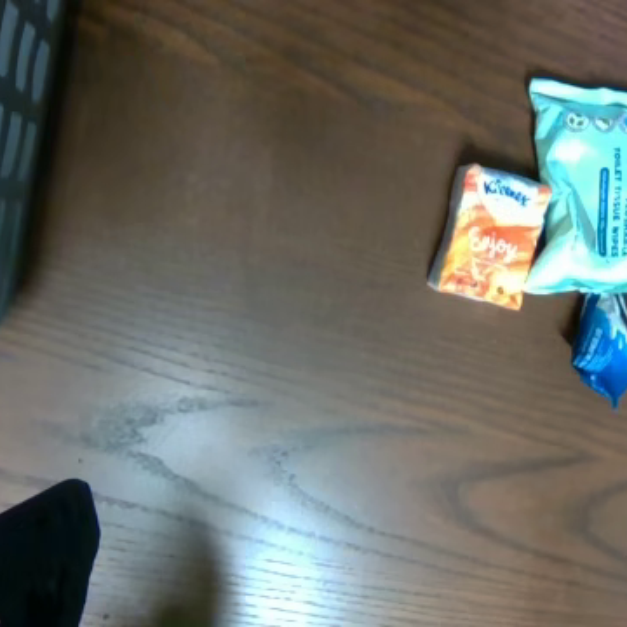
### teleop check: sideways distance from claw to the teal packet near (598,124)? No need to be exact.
Should be 13 cm right.

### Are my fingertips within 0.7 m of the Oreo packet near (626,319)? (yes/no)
Yes

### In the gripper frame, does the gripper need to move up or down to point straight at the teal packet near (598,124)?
For pointing at the teal packet near (598,124), the required vertical shift in gripper coordinates is up.

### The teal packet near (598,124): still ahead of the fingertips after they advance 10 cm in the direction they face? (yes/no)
Yes

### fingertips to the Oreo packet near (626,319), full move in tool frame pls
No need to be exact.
It's 16 cm right, 8 cm down and 23 cm forward in the gripper's frame.

